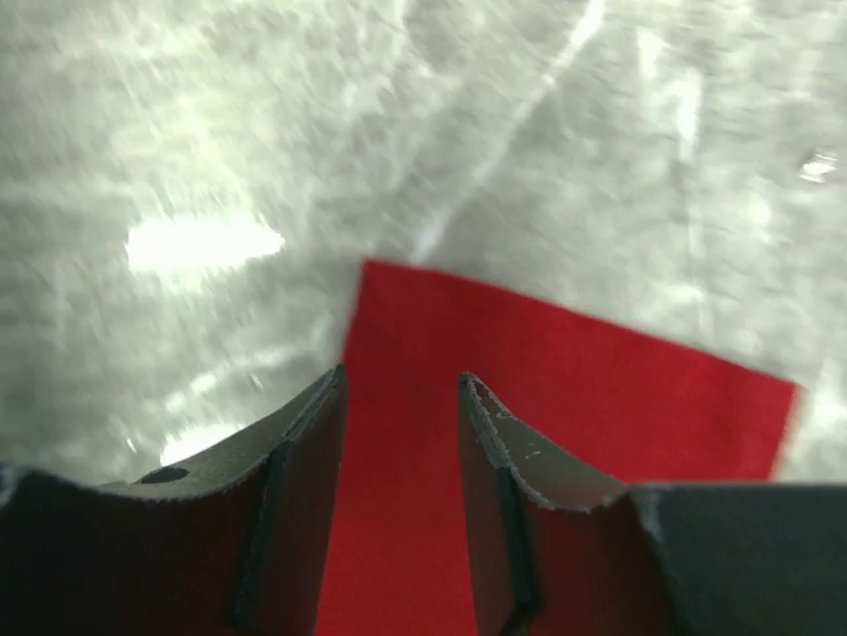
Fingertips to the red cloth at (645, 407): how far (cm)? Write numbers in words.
eleven centimetres
